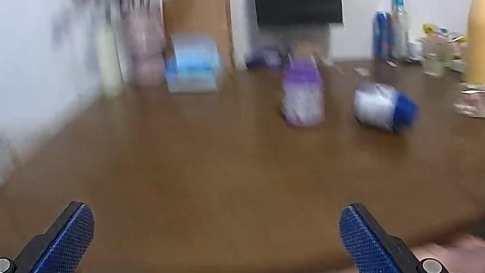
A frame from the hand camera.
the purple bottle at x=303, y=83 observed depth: 17 inches
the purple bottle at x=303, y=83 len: 4 inches
